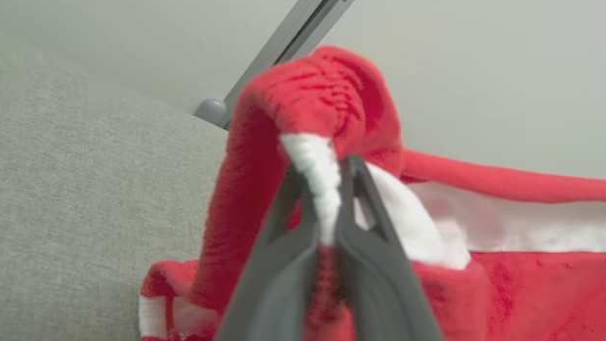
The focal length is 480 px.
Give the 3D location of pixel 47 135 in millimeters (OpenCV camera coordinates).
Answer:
(-151, -21, 292)

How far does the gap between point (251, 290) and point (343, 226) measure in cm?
1.9

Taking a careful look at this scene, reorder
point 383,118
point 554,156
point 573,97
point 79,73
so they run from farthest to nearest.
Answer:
point 554,156, point 573,97, point 79,73, point 383,118

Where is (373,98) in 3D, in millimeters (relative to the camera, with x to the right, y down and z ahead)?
(16, -16, 106)

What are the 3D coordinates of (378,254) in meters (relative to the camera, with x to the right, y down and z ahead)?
(0.012, 0.013, 0.077)

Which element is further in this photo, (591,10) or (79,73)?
(591,10)

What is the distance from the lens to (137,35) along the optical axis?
635 millimetres

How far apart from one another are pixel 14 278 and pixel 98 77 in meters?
0.21

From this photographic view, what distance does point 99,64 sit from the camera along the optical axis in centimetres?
65.0

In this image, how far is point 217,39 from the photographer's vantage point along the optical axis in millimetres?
657

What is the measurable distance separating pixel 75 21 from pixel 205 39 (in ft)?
0.53

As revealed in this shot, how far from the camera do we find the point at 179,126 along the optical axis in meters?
0.39

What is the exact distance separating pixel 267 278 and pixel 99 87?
1.123 ft

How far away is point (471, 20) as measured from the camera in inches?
27.62

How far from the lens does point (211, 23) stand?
0.64 m

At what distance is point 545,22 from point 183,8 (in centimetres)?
55.0

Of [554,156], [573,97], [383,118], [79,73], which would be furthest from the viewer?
[554,156]

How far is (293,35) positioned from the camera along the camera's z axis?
26.55 inches

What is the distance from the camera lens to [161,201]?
1.016ft

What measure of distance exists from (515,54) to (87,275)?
28.59 inches

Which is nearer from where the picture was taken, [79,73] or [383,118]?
[383,118]

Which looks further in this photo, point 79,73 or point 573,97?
point 573,97

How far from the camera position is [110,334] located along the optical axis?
0.23 m
